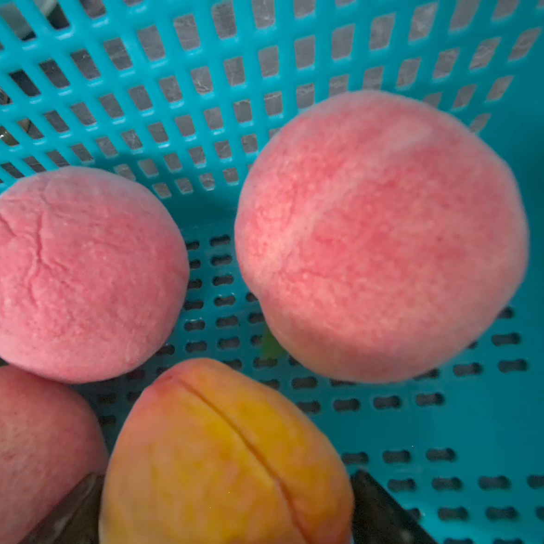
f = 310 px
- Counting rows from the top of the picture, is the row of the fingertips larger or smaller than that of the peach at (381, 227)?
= larger
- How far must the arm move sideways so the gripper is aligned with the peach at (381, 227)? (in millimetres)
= 33 to the right
